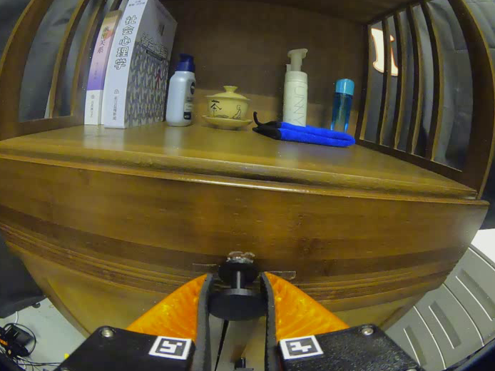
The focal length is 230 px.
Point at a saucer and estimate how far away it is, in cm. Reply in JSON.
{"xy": [228, 123], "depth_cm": 36.4}
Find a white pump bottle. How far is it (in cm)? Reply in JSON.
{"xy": [295, 91], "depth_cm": 37.3}
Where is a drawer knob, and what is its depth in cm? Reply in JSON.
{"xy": [237, 302], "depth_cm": 11.9}
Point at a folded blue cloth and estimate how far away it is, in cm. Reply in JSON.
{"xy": [304, 133], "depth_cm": 32.2}
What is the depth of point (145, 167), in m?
0.15
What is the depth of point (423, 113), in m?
0.26
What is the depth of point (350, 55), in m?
0.41
